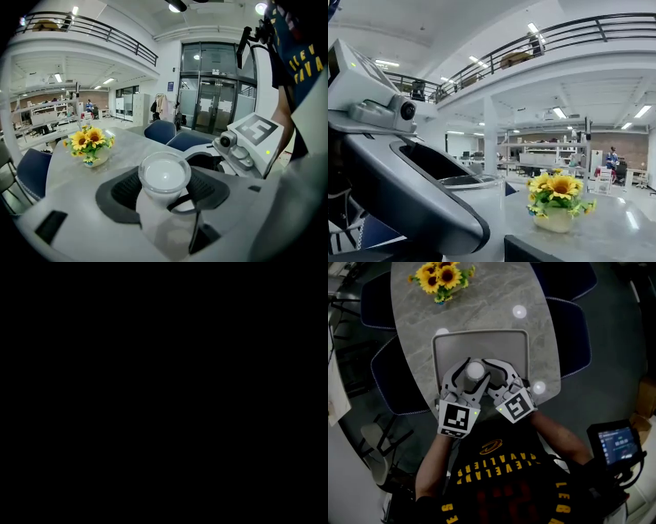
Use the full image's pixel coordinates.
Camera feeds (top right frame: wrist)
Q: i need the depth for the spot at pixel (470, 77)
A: The camera is 4.31 m from the spot at pixel (470, 77).
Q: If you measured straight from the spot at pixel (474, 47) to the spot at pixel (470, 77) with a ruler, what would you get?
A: Looks like 2.56 m.
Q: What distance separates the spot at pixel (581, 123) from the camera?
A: Roughly 2.34 m.
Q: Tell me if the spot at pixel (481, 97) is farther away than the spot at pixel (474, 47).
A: no
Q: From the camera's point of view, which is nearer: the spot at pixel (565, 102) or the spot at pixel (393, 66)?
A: Closer: the spot at pixel (565, 102)
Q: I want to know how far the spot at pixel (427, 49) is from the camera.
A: Around 5.58 m.
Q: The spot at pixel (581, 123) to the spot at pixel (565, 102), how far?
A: My estimate is 1.86 m.
